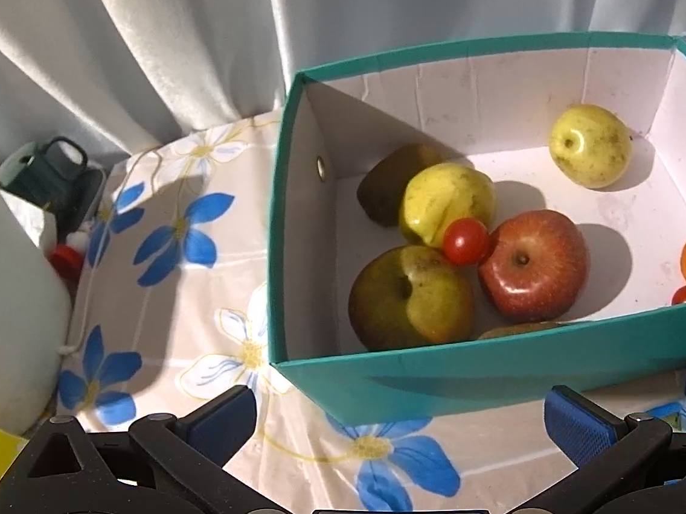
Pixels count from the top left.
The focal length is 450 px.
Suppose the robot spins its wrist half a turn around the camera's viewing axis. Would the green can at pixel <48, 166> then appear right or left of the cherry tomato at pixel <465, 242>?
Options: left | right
right
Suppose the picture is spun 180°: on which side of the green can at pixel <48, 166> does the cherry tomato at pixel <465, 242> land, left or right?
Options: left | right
left
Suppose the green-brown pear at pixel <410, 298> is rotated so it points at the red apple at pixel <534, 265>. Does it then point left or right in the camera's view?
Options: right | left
right
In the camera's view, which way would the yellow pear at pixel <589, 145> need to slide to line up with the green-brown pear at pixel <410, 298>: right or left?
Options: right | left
left
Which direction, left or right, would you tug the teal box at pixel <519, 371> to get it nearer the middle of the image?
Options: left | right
left
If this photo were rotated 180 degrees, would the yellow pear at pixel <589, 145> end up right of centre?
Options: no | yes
no
